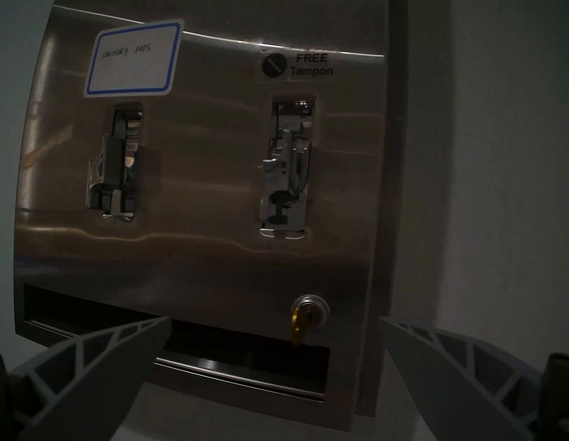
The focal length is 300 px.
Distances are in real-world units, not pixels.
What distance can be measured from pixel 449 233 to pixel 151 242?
21.5cm

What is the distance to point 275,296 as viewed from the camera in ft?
0.598

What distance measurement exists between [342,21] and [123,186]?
18.3cm

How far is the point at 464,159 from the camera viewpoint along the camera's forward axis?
21.7cm

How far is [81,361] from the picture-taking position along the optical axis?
0.067 metres

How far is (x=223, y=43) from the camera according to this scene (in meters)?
0.197

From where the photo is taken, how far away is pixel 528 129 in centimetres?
20.7

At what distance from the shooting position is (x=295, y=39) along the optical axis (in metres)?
0.186

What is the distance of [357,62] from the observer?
7.00 inches

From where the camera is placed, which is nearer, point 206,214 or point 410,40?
point 206,214

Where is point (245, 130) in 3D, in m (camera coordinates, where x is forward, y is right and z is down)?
(0.191, -0.025, -0.058)

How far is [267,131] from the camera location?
0.189 m

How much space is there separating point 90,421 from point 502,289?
10.04 inches

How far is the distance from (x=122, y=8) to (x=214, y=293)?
238 millimetres

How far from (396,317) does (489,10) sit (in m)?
0.262

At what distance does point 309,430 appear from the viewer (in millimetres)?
230

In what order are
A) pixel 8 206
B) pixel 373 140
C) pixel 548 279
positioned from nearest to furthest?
pixel 373 140, pixel 548 279, pixel 8 206

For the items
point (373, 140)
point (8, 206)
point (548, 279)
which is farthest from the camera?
point (8, 206)

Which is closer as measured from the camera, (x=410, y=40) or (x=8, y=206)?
(x=410, y=40)

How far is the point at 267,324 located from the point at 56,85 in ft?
0.864

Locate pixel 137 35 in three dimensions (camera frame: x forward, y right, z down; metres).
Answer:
(0.212, -0.110, -0.142)

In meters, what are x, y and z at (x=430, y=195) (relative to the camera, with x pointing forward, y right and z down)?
(0.221, 0.109, -0.019)
